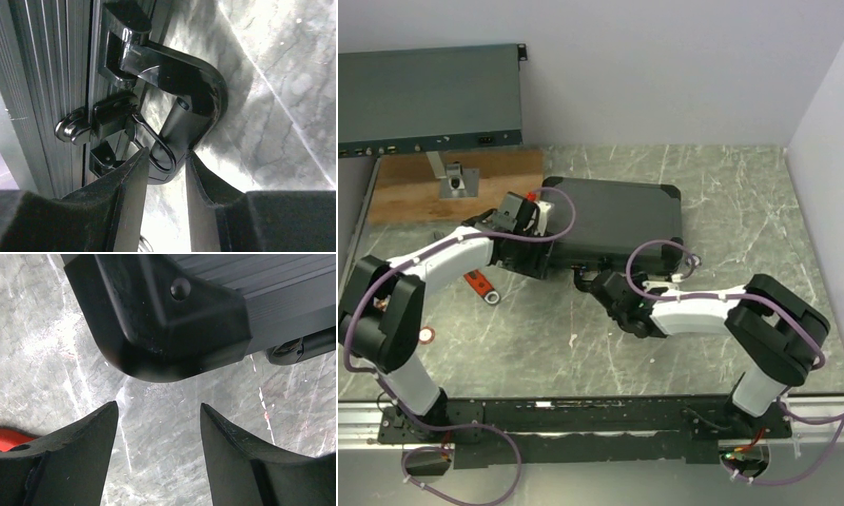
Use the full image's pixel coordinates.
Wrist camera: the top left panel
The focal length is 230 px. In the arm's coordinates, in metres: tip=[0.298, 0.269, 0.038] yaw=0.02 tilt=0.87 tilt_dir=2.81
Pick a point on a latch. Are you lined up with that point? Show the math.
Latch: pixel (105, 112)
Spot straight below the gripper: (166, 153)
Error right in the picture ≈ -0.032 m
Error up in the picture ≈ 0.026 m
Picture right, in the arm's axes = (cos(yaw), sin(yaw)) = (cos(0.02), sin(0.02)) = (1.000, 0.020)
Picture up, in the arm's axes = (-sin(yaw), cos(yaw)) = (-0.020, 1.000)
Move = error right × picture right + error up × picture up = -0.032 × (1.000, 0.020) + 0.026 × (-0.020, 1.000) = (-0.033, 0.025) m
New position = tip + move = (0.298, 0.269) + (-0.033, 0.025) = (0.265, 0.294) m
Distance to move = √((-0.033)² + 0.025²) = 0.041 m
Lined up (within 0.02 m)? 0.041 ≥ 0.02, so no
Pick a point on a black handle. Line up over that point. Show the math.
Black handle: pixel (189, 68)
Spot straight below the gripper: (166, 153)
Error right in the picture ≈ 0.017 m
Error up in the picture ≈ 0.063 m
Picture right, in the arm's axes = (cos(yaw), sin(yaw)) = (cos(0.02), sin(0.02)) = (1.000, 0.020)
Picture up, in the arm's axes = (-sin(yaw), cos(yaw)) = (-0.020, 1.000)
Move = error right × picture right + error up × picture up = 0.017 × (1.000, 0.020) + 0.063 × (-0.020, 1.000) = (0.016, 0.063) m
New position = tip + move = (0.298, 0.269) + (0.016, 0.063) = (0.314, 0.332) m
Distance to move = √(0.016² + 0.063²) = 0.065 m
Lined up before moving (within 0.02 m)? 0.065 ≥ 0.02, so no
